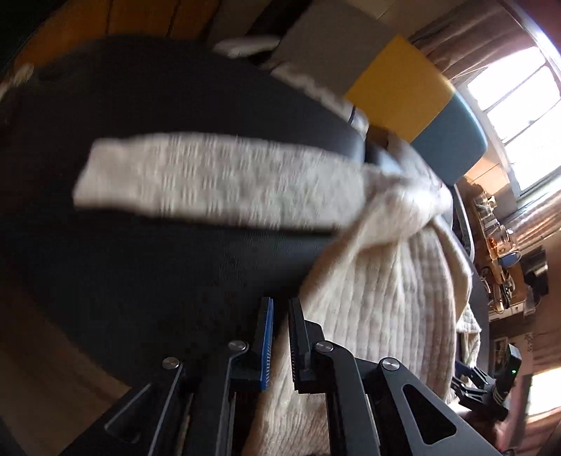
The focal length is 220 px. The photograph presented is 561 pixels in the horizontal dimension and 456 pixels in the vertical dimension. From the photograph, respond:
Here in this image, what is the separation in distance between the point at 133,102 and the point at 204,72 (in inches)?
6.07

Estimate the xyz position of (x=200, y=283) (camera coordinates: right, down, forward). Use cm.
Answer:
(-5.9, 2.8, 15.1)

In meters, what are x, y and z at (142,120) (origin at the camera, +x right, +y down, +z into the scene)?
(-0.164, -0.149, 0.186)

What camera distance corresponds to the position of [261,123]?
26.7 cm

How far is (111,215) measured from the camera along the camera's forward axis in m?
0.134

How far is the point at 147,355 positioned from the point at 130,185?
134 mm

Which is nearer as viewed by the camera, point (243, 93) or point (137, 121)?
point (137, 121)

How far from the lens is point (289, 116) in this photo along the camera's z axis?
30.5 centimetres

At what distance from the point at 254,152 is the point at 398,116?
0.899 m

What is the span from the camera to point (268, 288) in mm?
169

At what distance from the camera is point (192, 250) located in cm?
15.7

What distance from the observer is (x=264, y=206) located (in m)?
0.190

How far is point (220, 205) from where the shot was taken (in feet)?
0.571

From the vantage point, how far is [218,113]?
0.239 metres

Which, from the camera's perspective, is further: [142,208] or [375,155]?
[375,155]

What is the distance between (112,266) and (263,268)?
121 mm

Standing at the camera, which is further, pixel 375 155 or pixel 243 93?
pixel 375 155
